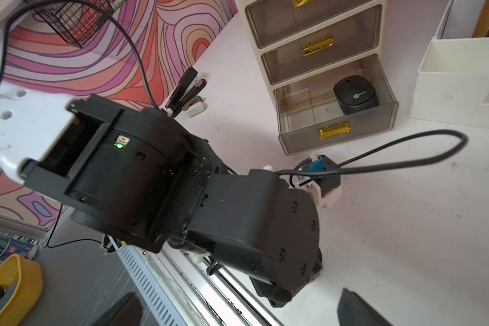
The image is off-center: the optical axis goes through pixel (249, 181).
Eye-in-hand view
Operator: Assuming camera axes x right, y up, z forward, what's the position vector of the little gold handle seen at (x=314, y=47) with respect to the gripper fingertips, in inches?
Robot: 4.9, 10.7, 11.4
